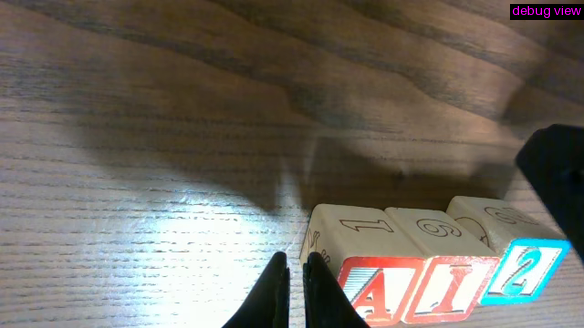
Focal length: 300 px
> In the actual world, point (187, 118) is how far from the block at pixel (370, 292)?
7.7 cm
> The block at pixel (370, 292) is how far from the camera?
9.2 cm
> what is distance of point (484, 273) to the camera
10.1 cm
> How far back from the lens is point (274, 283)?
7.4 cm
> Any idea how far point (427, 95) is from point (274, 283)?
8.1 cm
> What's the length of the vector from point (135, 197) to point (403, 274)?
8.9 cm
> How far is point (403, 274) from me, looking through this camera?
9.3 cm
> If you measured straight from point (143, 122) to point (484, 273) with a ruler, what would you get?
12.2 cm
